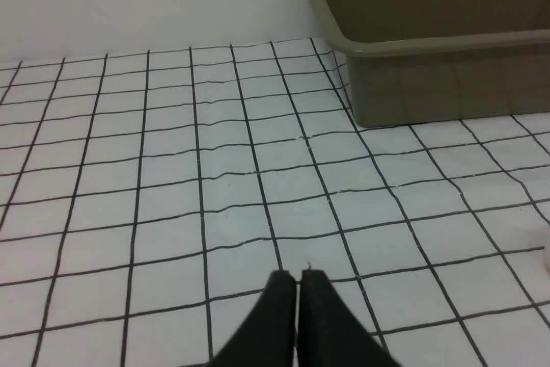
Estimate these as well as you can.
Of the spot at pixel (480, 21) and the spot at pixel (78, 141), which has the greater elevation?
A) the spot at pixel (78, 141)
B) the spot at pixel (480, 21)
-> B
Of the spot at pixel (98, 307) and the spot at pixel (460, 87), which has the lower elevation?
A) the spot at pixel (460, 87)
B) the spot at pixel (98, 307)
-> B
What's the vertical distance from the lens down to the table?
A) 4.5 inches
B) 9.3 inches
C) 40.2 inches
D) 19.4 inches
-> B
